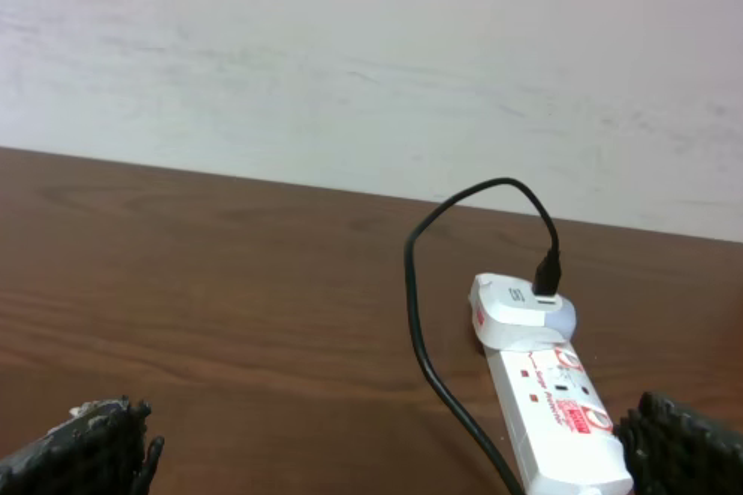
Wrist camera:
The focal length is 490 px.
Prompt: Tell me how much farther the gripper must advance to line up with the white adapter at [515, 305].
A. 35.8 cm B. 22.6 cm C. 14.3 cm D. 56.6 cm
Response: B.

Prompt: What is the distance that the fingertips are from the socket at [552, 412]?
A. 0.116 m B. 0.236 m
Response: B.

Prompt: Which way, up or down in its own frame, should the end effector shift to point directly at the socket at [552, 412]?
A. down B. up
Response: A.

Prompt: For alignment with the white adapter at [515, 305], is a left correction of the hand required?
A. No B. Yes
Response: A.

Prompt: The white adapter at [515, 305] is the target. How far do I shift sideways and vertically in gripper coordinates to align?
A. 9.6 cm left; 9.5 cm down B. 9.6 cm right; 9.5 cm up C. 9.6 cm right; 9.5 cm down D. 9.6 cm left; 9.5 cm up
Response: C.

